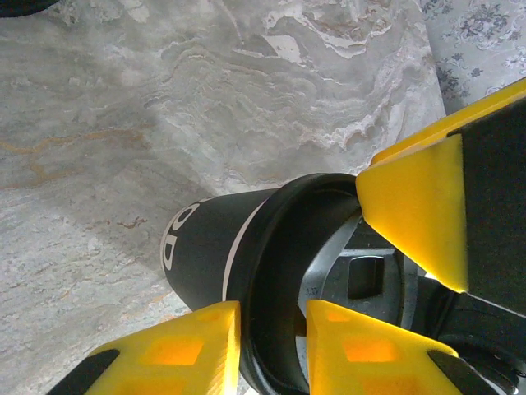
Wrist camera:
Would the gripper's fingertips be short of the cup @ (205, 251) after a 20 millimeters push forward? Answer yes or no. yes
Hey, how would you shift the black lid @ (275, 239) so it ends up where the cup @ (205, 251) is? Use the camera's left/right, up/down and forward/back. left: 28 millimeters, down: 9 millimeters, forward: 30 millimeters
